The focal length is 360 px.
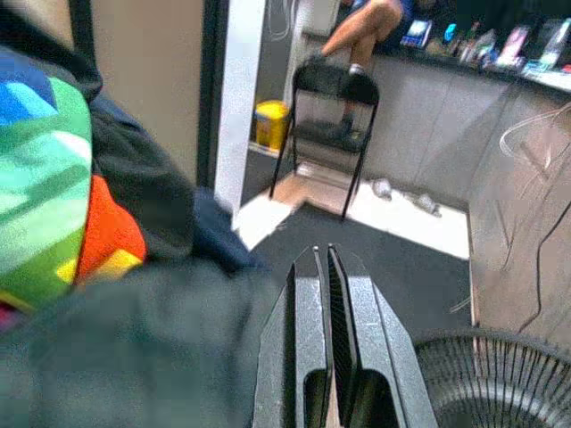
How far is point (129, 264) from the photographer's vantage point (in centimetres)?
16.4

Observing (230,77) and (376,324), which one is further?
(230,77)

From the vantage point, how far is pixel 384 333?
0.074 meters

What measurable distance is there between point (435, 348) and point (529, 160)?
3.412 ft

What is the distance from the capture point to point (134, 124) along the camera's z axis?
0.682 feet

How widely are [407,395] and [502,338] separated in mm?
421

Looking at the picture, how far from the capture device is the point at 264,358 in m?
0.069

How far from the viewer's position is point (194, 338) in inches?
5.61

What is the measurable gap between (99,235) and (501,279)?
1194mm

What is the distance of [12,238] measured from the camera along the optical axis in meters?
0.122

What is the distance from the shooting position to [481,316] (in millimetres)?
1130

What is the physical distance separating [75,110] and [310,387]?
0.151 meters

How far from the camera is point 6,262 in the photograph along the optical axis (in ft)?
0.396

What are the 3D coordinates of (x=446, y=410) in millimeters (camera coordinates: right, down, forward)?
(186, 232, 417)

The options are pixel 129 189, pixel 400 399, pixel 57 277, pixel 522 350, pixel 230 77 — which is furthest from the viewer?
pixel 230 77

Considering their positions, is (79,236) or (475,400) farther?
(475,400)

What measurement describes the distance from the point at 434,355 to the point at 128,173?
0.406 metres

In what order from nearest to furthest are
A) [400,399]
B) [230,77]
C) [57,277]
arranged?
1. [400,399]
2. [57,277]
3. [230,77]

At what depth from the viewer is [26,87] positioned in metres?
0.139

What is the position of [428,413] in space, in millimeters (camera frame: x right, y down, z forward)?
(25, 36, 64)

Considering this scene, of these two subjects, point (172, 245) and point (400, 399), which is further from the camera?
point (172, 245)

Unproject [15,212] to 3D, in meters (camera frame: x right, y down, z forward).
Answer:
(-0.093, 0.001, 0.124)
